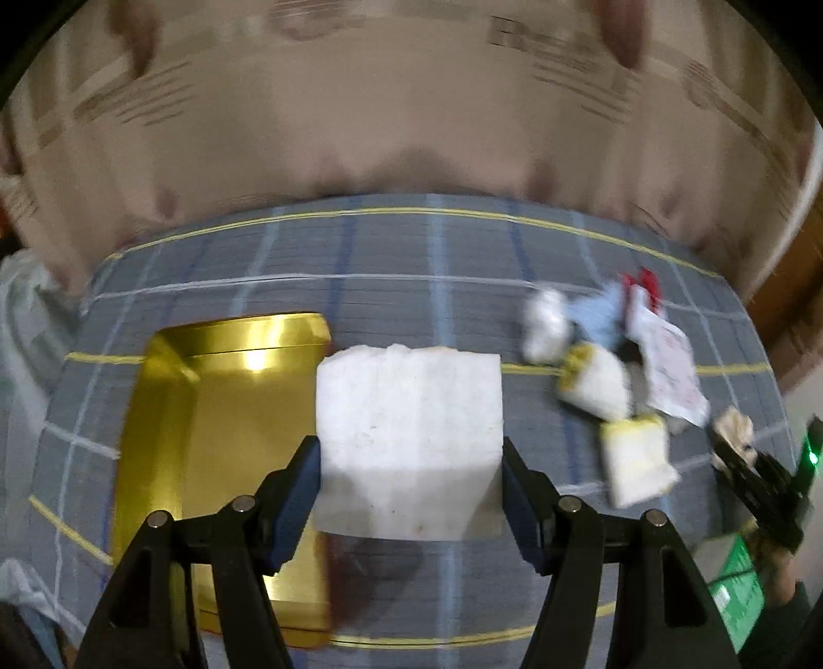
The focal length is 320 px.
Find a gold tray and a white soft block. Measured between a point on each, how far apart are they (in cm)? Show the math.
Gold tray: at (221, 409), depth ≈ 23.3 cm
White soft block: at (410, 423), depth ≈ 10.7 cm
Offset across the image ≈ 16.1 cm
Depth offset = 23.3 − 10.7 = 12.6 cm
Total distance = √(offset across the image² + depth offset²) = √(16.1² + 12.6²) = 20.4 cm
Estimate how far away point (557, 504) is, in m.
0.070
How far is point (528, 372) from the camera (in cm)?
26.1
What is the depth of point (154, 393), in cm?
20.9
